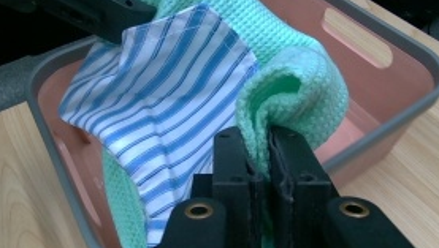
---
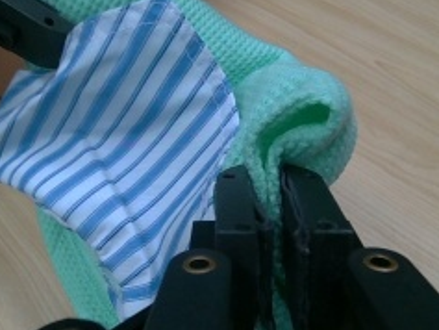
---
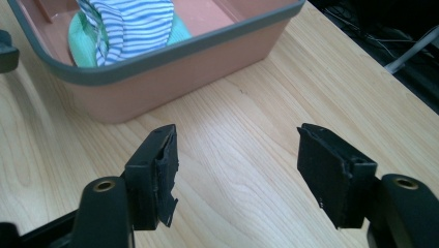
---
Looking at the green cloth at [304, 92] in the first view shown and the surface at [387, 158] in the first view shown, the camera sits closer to the green cloth at [304, 92] in the first view shown.
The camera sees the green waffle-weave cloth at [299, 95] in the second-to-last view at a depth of 9.6 cm.
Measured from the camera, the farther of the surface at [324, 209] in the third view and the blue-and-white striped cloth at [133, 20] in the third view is the blue-and-white striped cloth at [133, 20] in the third view.
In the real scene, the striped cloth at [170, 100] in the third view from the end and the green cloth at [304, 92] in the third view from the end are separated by 6.4 cm, point to point.
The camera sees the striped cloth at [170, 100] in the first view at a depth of 14.1 cm.
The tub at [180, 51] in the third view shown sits 18.0 cm from the camera.
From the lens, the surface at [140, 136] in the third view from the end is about 13.2 cm away.
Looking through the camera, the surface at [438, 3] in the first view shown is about 137.5 cm away.
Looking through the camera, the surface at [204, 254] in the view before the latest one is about 7.0 cm away.
